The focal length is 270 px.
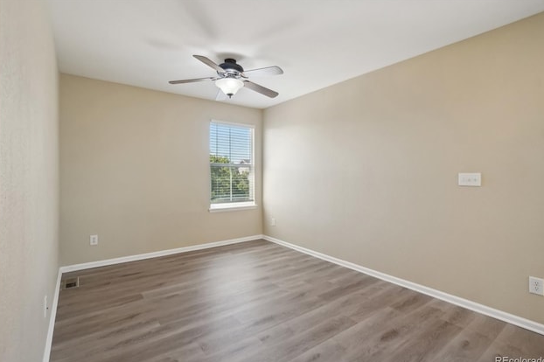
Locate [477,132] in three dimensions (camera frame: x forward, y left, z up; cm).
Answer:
(249, -191, 45)

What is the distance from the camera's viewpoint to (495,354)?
75.4 inches

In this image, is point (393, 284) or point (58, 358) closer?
point (58, 358)

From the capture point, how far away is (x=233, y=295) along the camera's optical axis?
2805mm

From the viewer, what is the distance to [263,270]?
3.53 metres

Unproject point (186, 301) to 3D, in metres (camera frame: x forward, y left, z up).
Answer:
(2.69, 0.86, -1.21)

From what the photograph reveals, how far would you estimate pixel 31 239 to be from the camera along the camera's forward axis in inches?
55.1

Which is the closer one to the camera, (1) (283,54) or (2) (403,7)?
(2) (403,7)

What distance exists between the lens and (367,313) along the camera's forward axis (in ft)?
8.06

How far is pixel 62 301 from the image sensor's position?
2.67 m

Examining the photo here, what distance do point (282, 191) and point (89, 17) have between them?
3475 mm

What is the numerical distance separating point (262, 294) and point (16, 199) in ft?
7.59

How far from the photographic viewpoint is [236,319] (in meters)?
2.35

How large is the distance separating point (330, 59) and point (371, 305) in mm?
2647

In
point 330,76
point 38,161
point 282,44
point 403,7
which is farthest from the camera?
point 330,76

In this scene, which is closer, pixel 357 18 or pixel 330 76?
pixel 357 18

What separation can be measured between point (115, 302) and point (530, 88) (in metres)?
4.20

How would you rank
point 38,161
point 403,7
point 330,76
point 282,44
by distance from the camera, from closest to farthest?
point 38,161
point 403,7
point 282,44
point 330,76

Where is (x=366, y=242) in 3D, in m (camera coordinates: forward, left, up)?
(3.47, -1.22, -0.80)

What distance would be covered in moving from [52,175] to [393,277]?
3.77 meters

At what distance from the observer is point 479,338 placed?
6.86 feet

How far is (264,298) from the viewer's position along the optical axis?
2.75 m

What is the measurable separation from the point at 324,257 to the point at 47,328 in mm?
3187
